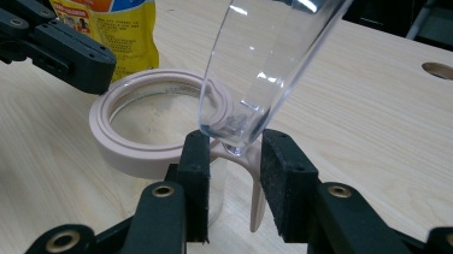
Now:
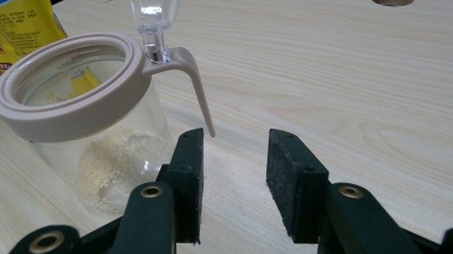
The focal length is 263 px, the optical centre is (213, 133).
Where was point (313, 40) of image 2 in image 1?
[366, 95]
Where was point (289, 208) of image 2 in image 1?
on the gripper
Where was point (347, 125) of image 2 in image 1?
[396, 187]
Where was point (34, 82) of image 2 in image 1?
[145, 94]
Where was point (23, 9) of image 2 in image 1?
[130, 19]
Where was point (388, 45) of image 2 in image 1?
[437, 116]
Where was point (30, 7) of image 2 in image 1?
[136, 19]
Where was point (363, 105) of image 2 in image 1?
[411, 170]
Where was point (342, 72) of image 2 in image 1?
[392, 134]
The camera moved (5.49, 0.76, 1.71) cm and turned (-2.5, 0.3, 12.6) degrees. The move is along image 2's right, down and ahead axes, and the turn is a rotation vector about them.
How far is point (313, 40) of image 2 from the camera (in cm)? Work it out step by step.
In image 1: (366, 95)
Lens distortion: small
Corrected for the turn = (366, 95) rotated by (2.5, -0.3, -12.6) degrees = (352, 51)
Shift in x = 352 - 313 = 39 px
Pixels from centre = 352 - 213 = 139 px
Depth = (focal length * move right - pixels from centre * move ahead) / shift = (263 * 5.49 - 139 * 1.71) / 39 = (1443.87 - 237.69) / 39 = 1206.18 / 39 = 30.9 cm
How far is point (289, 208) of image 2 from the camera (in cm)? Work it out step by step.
In image 1: it moves with the camera, so can't triangulate
Depth ≈ 8.0 cm
